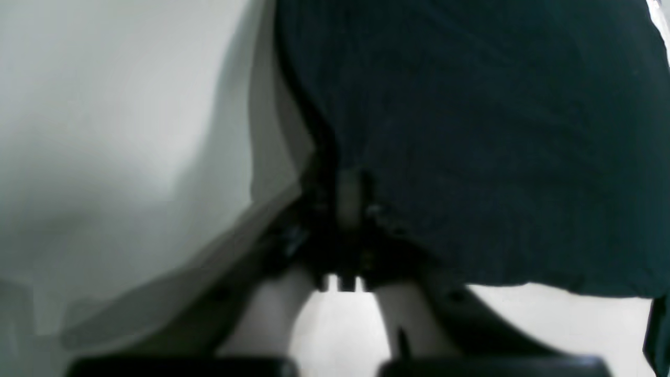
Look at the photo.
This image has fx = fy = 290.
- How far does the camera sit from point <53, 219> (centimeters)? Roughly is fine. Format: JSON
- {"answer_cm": 8}
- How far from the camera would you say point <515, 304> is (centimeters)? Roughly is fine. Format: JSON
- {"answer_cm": 17}
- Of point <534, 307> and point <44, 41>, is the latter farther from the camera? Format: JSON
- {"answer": false}
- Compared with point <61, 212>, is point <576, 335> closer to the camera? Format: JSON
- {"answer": false}
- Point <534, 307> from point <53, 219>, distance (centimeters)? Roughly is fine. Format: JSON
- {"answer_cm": 24}
